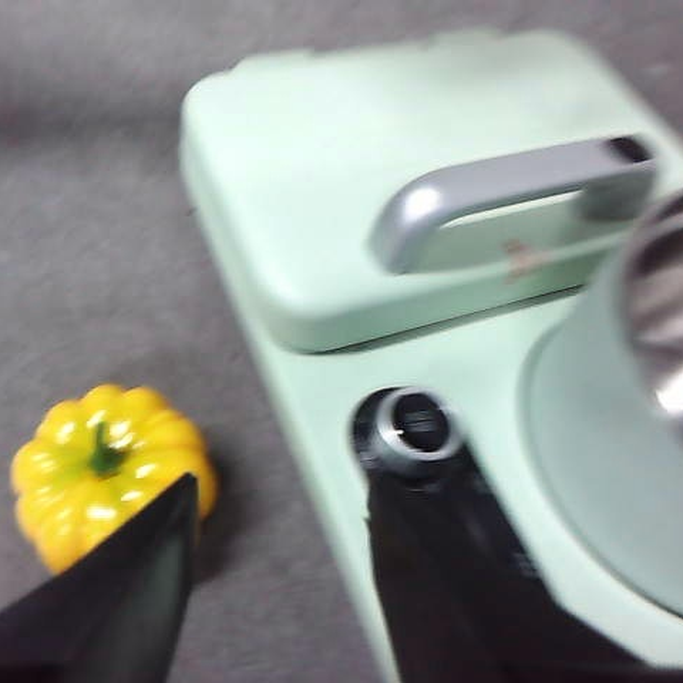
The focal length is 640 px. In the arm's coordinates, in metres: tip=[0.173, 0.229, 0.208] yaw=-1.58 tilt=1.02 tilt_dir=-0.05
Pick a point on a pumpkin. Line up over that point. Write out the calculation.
Pumpkin: at (110, 471)
Spot straight below the gripper: (243, 672)
Offset right in the image: about -0.059 m
Offset up in the image: about 0.060 m
Image right, in the arm's axes = (cos(yaw), sin(yaw)) = (cos(-1.58), sin(-1.58)) = (-0.009, -1.000)
Image up, in the arm's axes = (-sin(yaw), cos(yaw)) = (1.000, -0.009)
Move = offset right * image right + offset up * image up = -0.059 * (-0.009, -1.000) + 0.060 * (1.000, -0.009) = (0.061, 0.058) m
Goal = tip + move = (0.173, 0.229) + (0.061, 0.058) = (0.234, 0.287) m
Distance to move = sqrt(0.061^2 + 0.058^2) = 0.084 m
Lined up to begin with (within 0.02 m)? 0.084 >= 0.02, so no
